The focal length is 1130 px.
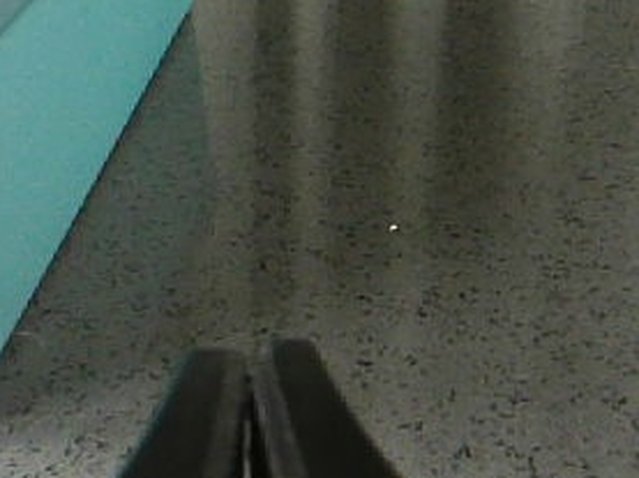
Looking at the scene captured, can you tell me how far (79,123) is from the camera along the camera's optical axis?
34.1 centimetres

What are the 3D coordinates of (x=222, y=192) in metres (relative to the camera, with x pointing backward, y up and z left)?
(-0.368, 0.015, 0.032)

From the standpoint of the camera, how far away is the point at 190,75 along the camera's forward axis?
0.449 meters

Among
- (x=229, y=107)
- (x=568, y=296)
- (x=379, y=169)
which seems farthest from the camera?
(x=229, y=107)

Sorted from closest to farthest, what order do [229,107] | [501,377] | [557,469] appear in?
[557,469], [501,377], [229,107]

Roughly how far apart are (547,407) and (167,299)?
0.351 ft

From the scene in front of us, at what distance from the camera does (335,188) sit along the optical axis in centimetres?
37.1

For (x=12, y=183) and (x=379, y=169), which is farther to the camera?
(x=379, y=169)

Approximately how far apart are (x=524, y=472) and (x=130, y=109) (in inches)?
8.44

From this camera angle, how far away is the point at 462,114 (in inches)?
16.43

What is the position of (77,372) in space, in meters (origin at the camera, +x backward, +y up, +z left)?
(-0.291, -0.034, 0.062)

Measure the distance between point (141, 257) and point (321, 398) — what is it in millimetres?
241

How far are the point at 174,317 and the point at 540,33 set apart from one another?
0.810ft

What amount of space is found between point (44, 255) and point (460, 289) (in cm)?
11.8

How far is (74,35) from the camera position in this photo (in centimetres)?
32.2

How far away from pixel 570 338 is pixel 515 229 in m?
0.053

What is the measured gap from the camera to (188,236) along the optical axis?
34.5 cm

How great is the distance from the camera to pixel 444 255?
1.104ft

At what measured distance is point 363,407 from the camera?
281 millimetres

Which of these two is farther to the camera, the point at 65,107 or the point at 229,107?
the point at 229,107

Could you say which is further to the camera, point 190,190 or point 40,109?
point 190,190

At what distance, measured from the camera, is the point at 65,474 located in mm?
261

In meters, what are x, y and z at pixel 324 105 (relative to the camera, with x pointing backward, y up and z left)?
(-0.426, 0.051, -0.002)
